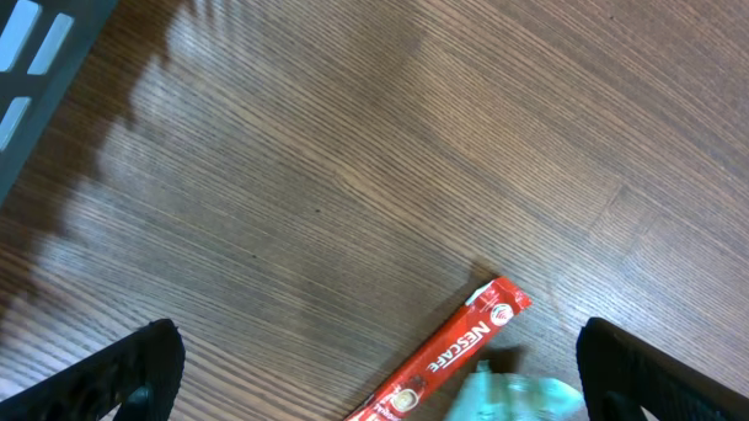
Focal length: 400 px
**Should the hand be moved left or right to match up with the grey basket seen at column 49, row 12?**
My answer: left.

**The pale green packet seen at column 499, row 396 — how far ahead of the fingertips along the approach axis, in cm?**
The pale green packet seen at column 499, row 396 is 10.6 centimetres ahead.

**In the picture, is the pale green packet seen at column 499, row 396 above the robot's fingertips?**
No.

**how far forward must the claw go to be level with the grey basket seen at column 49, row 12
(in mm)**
Looks like 86 millimetres.

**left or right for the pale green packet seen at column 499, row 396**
Should be right.

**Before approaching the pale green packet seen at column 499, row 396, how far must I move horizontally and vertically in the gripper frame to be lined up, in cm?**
Aligning the claw with the pale green packet seen at column 499, row 396 in the gripper's own frame takes 7.7 centimetres to the right and 15.7 centimetres down.

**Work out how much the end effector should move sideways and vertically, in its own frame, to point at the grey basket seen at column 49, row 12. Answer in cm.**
The alignment correction needed for the grey basket seen at column 49, row 12 in the gripper frame is 11.9 centimetres to the left and 7.0 centimetres up.

